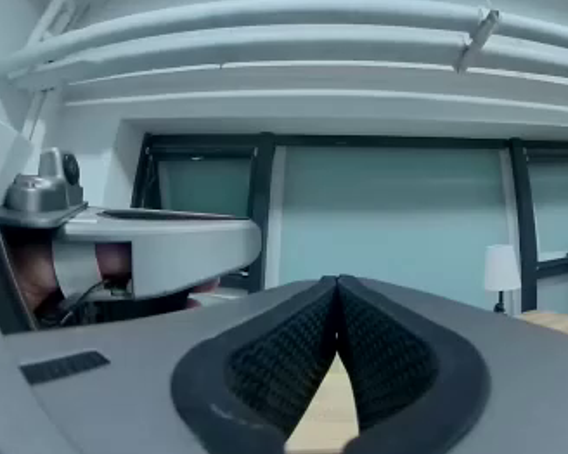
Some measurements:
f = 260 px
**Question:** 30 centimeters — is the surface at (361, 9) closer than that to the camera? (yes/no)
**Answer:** no

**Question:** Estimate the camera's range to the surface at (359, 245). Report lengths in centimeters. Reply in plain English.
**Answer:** Roughly 154 centimeters from the viewpoint.

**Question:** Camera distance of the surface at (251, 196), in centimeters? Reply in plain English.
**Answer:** Roughly 160 centimeters.

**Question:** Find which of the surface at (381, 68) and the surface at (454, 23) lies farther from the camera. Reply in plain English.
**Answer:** The surface at (381, 68), I'd say.

